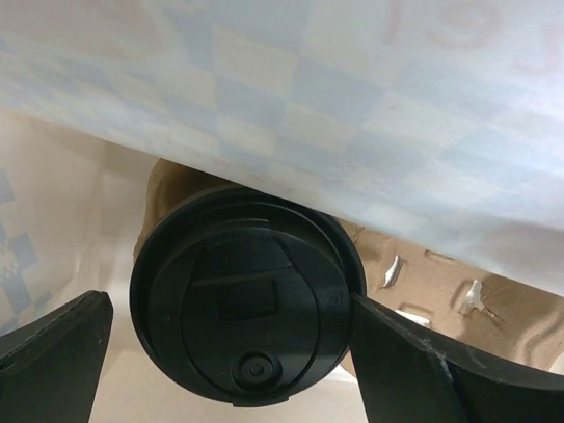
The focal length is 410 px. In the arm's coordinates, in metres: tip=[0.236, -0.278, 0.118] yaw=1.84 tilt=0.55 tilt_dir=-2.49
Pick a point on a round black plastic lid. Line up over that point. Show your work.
Round black plastic lid: pixel (246, 275)
Going straight down, the gripper lands at: (227, 301)
Gap right in the image ≈ 0.009 m
Gap up in the image ≈ 0.016 m
Image right, in the arm's axes = (cos(yaw), sin(yaw)) = (cos(1.84), sin(1.84)) = (-0.266, 0.964)
Image up, in the arm's axes = (-sin(yaw), cos(yaw)) = (-0.964, -0.266)
Move = gap right * image right + gap up * image up = 0.009 * (-0.266, 0.964) + 0.016 * (-0.964, -0.266) = (-0.018, 0.004) m
Target = tip + move = (0.236, -0.278) + (-0.018, 0.004) = (0.218, -0.274) m
Length of the move = sqrt((-0.018)^2 + 0.004^2) = 0.018 m
Already lined up (within 0.02 m)? 0.018 < 0.02, so yes
